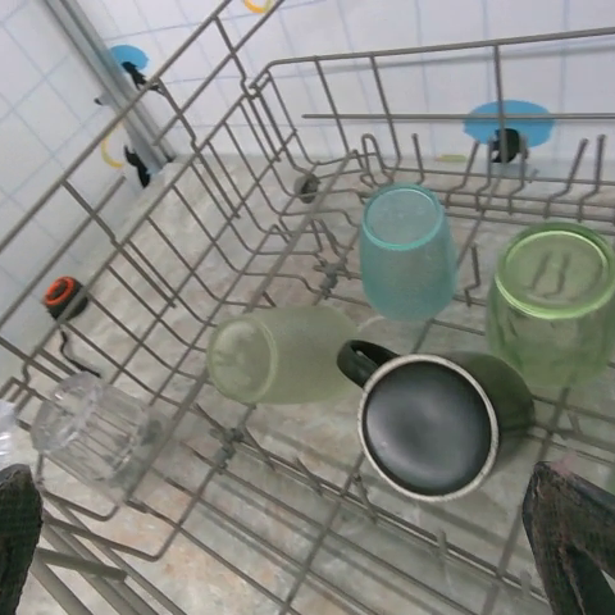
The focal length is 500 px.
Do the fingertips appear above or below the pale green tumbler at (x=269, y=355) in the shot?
below

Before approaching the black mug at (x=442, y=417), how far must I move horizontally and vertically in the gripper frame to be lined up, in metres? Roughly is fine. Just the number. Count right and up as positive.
0.09, -0.10

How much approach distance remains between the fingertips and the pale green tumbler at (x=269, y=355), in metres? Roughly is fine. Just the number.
0.21

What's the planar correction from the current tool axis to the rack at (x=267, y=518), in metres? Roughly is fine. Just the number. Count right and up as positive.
-0.01, -0.26

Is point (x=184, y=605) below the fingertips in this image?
yes

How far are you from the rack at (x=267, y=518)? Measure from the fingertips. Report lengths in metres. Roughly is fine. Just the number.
0.34

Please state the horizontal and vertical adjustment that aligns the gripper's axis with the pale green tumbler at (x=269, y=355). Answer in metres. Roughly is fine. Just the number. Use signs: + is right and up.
-0.01, -0.10

